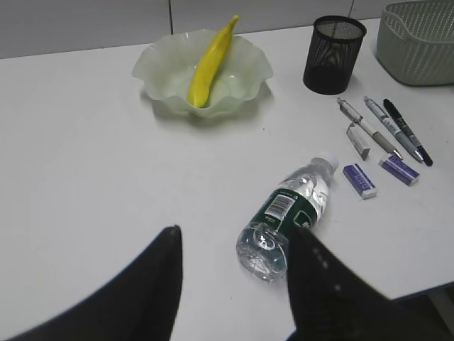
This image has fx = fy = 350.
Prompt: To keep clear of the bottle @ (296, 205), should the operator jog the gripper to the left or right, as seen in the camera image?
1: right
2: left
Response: 2

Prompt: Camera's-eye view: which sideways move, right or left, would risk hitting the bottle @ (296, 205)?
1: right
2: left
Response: 1

